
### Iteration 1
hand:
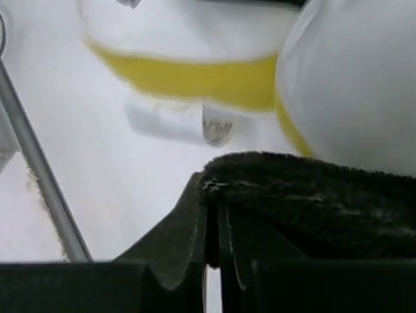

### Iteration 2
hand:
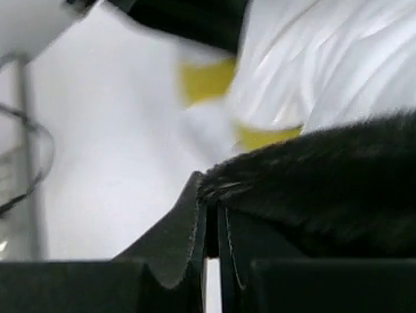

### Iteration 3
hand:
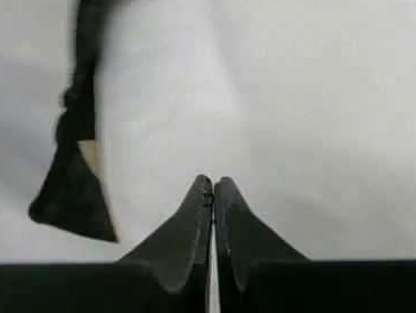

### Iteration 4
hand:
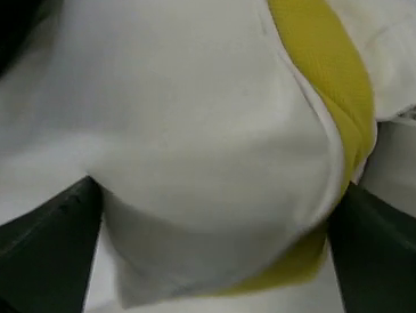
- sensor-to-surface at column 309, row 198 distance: 4.7 in
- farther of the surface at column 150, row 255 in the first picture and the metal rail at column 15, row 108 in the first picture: The metal rail at column 15, row 108 in the first picture
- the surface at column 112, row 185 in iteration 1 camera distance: 14.9 in
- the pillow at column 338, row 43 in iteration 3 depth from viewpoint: 10.5 in
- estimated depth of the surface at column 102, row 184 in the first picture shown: 15.2 in
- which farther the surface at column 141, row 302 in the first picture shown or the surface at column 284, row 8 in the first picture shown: The surface at column 284, row 8 in the first picture shown
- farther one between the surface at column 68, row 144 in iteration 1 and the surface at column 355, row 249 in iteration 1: The surface at column 68, row 144 in iteration 1
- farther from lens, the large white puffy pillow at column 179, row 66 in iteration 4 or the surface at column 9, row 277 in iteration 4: The large white puffy pillow at column 179, row 66 in iteration 4
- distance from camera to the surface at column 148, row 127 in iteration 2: 16.3 in
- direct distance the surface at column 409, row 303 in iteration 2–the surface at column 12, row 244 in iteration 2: 17.8 in
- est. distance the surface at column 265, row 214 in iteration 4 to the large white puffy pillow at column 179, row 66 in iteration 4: 1.9 in
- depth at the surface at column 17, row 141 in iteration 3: 20.4 in
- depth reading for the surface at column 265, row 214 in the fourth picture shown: 4.8 in
